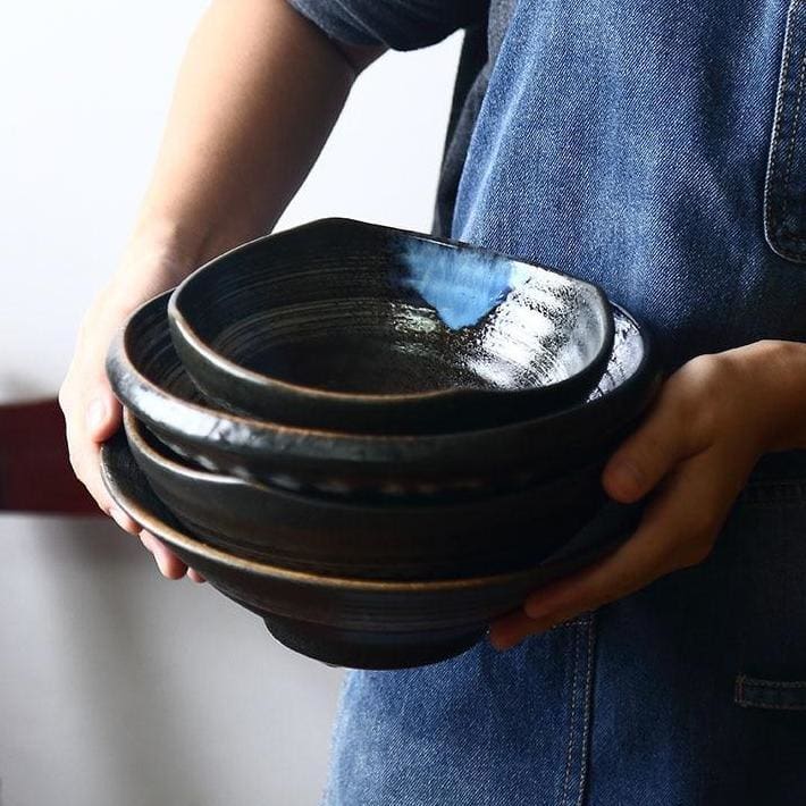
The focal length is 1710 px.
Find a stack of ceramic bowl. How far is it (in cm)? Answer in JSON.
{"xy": [376, 433], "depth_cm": 66.5}
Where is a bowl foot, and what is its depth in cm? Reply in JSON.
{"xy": [370, 644], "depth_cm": 73.7}
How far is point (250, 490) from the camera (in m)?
0.66
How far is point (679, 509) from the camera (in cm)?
73.7
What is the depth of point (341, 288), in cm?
84.2
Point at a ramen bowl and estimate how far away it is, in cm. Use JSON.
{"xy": [386, 332], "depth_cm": 85.0}
